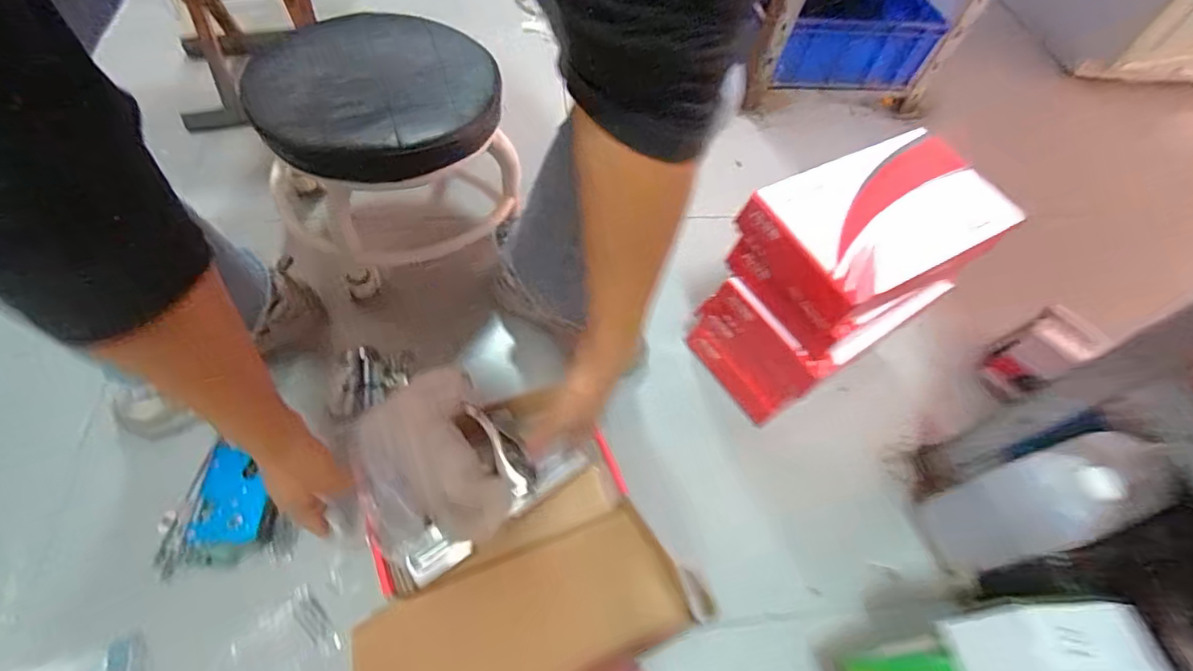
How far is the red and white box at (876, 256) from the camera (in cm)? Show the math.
Opposite edges: (770, 312), (956, 150)
True size ~ 26.6 cm
Size in the image = sqrt((956 - 770)**2 + (312 - 150)**2) = 247 px
Focal length ~ 540 px
Distance = focal length * true size / size in the image = 540 * 26.6 / 247 = 58.2 cm
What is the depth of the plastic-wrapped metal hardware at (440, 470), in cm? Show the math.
Opposite edges: (412, 377), (480, 542)
True size ~ 18.2 cm
Size in the image = sqrt((480 - 412)**2 + (542 - 377)**2) = 178 px
Distance = focal length * true size / size in the image = 540 * 18.2 / 178 = 55.2 cm
